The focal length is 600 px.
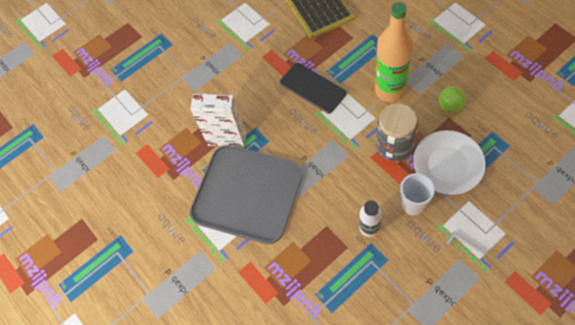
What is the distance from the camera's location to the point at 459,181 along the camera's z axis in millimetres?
1315

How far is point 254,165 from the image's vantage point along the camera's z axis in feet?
4.54

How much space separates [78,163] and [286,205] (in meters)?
0.51

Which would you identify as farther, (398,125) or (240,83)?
(240,83)

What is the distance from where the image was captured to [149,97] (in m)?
1.50

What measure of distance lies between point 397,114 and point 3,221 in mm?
924

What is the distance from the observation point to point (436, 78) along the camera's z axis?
1440 mm

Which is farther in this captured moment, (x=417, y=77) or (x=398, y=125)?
(x=417, y=77)

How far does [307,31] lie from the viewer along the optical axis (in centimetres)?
152.3

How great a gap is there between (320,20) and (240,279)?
0.69 metres

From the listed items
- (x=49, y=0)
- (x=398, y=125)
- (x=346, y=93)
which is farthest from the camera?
(x=49, y=0)

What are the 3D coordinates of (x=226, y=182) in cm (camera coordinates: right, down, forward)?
(-14.0, 4.5, 137.5)

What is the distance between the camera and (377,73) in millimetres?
1362

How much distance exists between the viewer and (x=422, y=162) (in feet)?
4.39

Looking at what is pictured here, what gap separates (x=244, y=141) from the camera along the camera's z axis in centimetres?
141.6

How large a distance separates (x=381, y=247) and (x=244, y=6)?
29.55 inches

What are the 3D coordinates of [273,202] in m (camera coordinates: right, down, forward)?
(-0.031, 0.090, 1.341)
